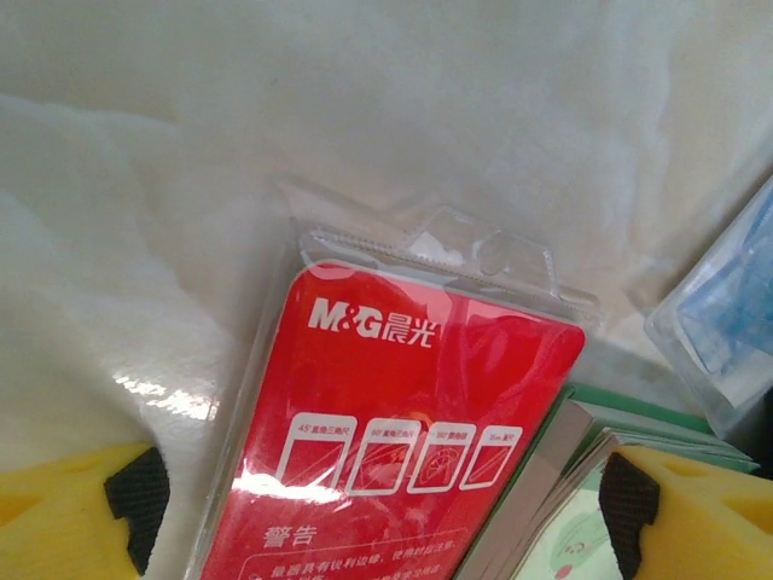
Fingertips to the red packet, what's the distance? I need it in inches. 0.6 in
